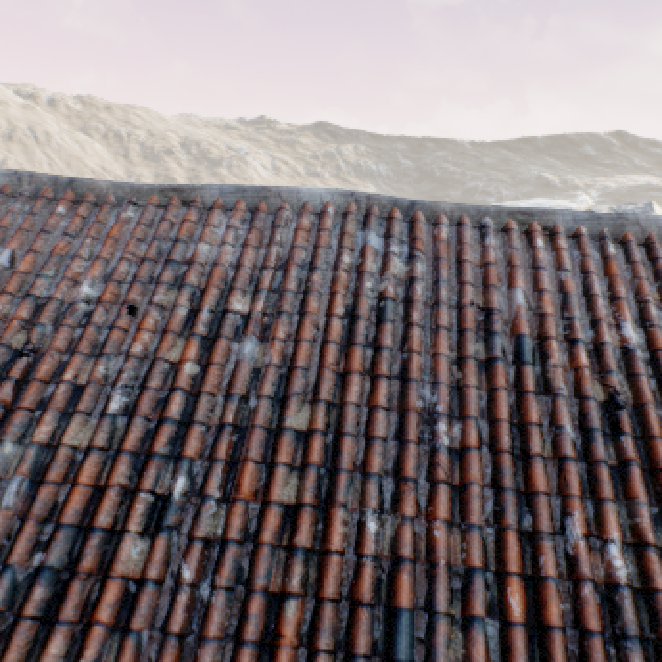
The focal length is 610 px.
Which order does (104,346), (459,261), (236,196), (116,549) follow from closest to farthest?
(116,549)
(104,346)
(459,261)
(236,196)

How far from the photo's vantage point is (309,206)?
5019 millimetres

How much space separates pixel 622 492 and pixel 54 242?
4.43 metres

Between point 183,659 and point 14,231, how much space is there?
3.51 metres

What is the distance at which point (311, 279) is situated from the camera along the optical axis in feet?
14.9

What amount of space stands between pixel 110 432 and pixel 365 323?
1.77 metres

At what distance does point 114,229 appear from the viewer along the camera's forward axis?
4.96 m

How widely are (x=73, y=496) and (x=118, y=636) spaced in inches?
31.0

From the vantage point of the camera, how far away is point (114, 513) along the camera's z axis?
12.1 feet

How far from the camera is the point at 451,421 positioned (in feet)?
12.9

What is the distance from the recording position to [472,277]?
457cm

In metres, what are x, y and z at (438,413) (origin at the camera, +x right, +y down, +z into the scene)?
(0.68, 0.49, 3.91)

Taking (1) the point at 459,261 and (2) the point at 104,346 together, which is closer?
(2) the point at 104,346

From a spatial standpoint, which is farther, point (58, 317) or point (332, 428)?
point (58, 317)

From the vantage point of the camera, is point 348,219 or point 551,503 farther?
point 348,219

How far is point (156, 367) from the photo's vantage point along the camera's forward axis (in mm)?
4175

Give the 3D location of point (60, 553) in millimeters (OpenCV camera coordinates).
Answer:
(-1436, 1153, 3559)

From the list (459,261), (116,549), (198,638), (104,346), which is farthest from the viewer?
(459,261)

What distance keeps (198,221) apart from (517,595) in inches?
137

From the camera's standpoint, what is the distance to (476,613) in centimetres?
329

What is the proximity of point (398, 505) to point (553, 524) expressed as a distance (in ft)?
2.84

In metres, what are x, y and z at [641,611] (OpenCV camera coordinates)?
(1.59, 1.40, 3.31)

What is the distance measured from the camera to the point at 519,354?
13.6ft
